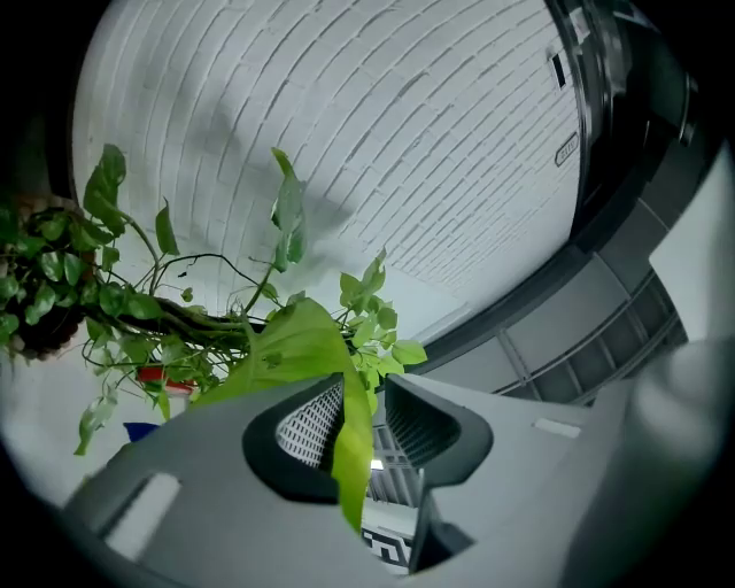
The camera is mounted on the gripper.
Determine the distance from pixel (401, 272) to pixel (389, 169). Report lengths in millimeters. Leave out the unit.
527
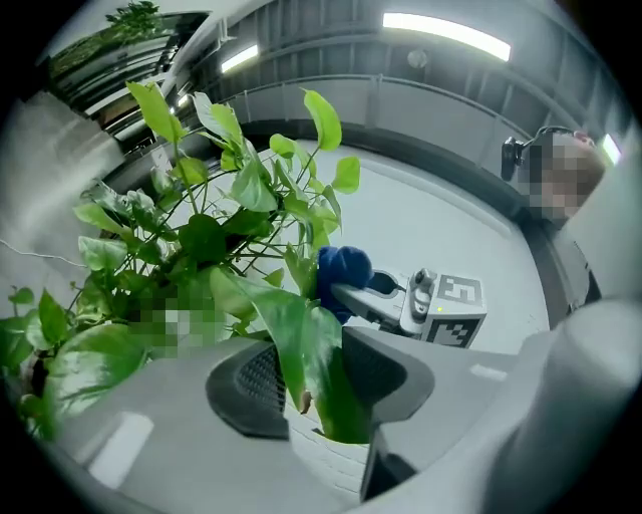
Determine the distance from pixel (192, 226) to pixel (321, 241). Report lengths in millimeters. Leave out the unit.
272
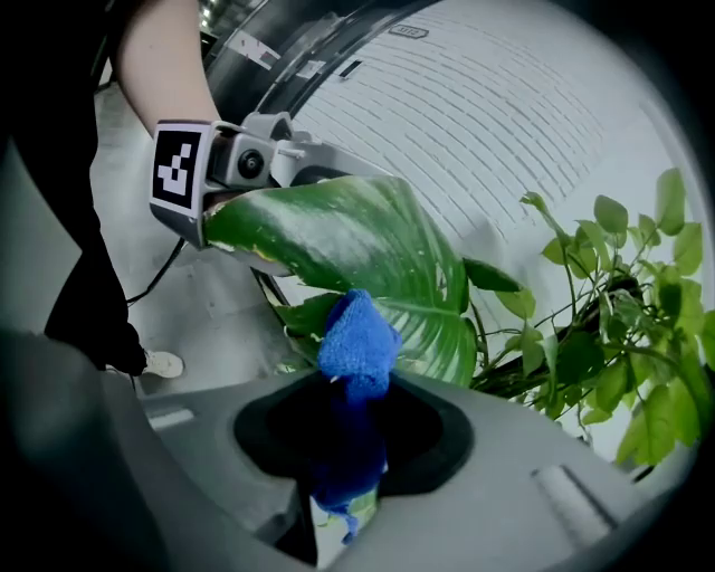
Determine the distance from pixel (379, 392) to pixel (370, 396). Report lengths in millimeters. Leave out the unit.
5
